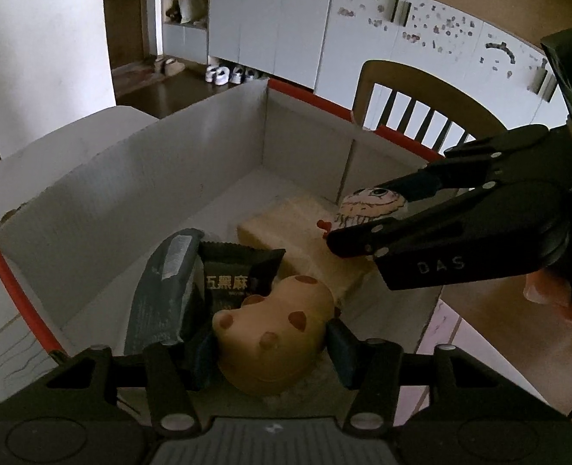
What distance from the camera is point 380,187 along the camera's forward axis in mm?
219

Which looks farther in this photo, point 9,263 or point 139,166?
point 139,166

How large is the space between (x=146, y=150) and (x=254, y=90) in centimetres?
12.3

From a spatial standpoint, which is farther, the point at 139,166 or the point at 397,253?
the point at 139,166

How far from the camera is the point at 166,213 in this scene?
0.867 feet

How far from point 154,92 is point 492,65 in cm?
218.3

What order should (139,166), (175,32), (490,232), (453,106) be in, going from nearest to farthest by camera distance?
1. (490,232)
2. (139,166)
3. (453,106)
4. (175,32)

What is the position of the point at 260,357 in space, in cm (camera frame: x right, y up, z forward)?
(-1.0, -5.1, 12.6)

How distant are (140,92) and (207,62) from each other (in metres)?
0.586

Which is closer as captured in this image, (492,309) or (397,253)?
(397,253)

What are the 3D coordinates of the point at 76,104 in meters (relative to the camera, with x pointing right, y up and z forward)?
(-0.767, 0.486, 0.942)

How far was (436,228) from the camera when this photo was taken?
12.4 centimetres

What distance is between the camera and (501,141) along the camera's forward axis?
0.529ft

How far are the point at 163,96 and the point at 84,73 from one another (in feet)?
4.098

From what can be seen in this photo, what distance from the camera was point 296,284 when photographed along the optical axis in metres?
0.162

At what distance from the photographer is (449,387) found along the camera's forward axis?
0.222 feet

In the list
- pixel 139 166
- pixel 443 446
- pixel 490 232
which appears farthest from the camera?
pixel 139 166

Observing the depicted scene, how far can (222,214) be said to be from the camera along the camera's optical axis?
0.304m

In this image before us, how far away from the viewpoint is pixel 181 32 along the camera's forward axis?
220.6 cm

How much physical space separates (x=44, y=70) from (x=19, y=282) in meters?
1.085

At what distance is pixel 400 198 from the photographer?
204mm

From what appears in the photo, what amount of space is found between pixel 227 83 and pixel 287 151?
224.5 centimetres

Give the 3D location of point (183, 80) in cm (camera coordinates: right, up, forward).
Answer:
(-80.2, 121.7, 227.2)
